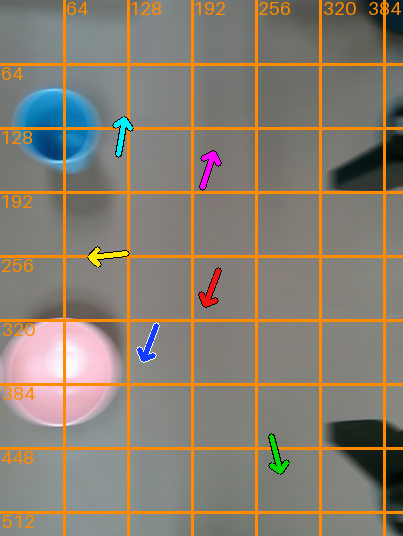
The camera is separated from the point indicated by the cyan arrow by 54.7 centimetres.
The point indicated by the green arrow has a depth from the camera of 58.8 centimetres.
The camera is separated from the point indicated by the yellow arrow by 53.7 centimetres.
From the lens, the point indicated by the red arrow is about 56.7 centimetres away.
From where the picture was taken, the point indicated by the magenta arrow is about 57.0 centimetres away.
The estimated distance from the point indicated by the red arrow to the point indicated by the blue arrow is 11.7 centimetres.
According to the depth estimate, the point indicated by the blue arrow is 55.0 centimetres from the camera.
